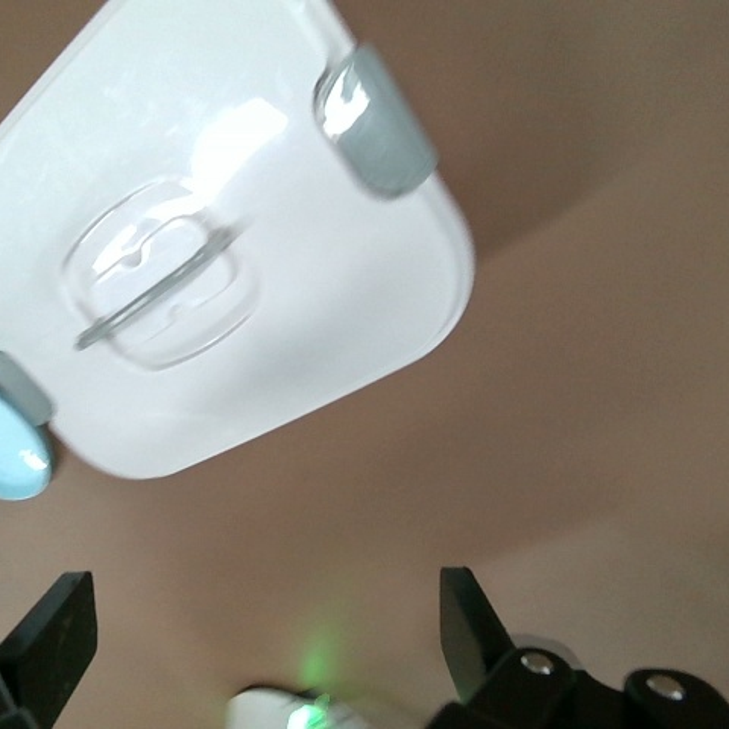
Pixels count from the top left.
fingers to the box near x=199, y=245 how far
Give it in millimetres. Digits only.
214
